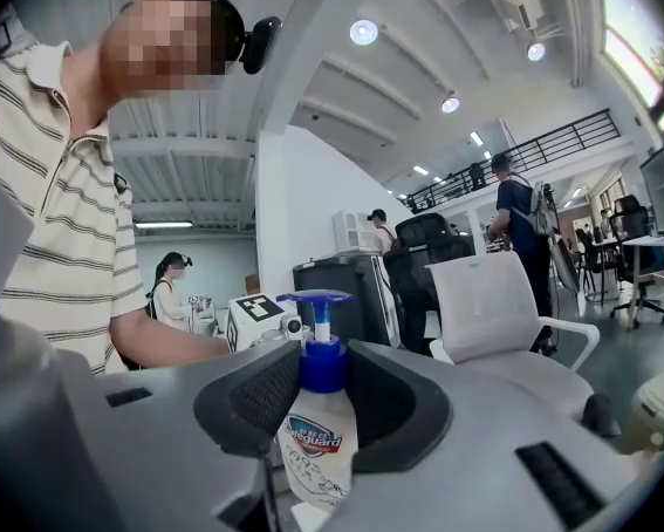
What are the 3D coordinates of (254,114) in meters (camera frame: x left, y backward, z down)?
(0.783, -1.356, -1.552)

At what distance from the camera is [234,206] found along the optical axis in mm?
3152

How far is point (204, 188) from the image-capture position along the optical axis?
2.380 meters

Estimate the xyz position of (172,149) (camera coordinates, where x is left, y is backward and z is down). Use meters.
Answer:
(1.687, -1.237, -1.219)

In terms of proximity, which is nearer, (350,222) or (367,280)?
(367,280)

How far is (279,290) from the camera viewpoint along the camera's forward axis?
1.329 m

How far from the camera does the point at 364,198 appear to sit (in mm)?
3208

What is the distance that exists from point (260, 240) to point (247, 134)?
142.1cm

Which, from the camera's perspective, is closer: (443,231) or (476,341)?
(476,341)

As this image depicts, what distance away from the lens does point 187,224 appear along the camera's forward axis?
277.0 cm

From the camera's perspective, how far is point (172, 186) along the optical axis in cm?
206.4

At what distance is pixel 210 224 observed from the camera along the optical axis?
3.514m

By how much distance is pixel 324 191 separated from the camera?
272.8cm

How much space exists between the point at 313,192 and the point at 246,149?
1.168 meters

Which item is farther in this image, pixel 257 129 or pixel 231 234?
pixel 231 234

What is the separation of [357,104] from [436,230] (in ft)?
19.891

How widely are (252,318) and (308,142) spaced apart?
3379 millimetres
